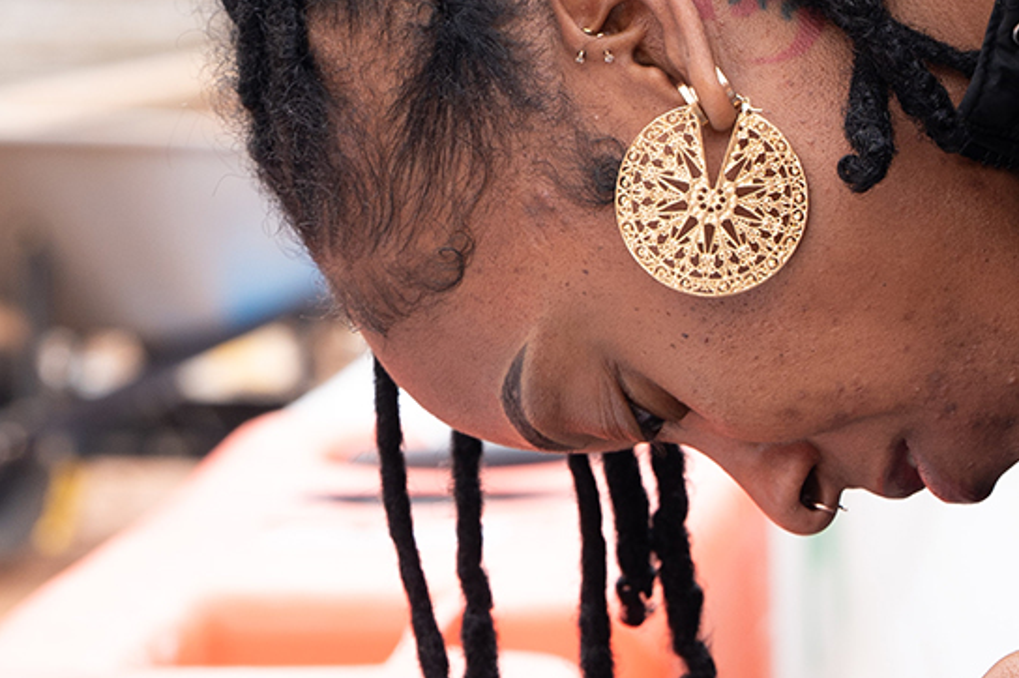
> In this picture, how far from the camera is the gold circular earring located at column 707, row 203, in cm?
The depth is 117 cm.
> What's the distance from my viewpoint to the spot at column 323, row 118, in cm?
120 cm from the camera.
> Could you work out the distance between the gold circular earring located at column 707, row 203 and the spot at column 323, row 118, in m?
The distance is about 0.09 m.
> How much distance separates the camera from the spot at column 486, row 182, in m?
Roughly 1.18 m.
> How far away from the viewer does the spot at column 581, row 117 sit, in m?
1.17 m, roughly.
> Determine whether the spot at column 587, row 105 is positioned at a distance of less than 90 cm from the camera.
no
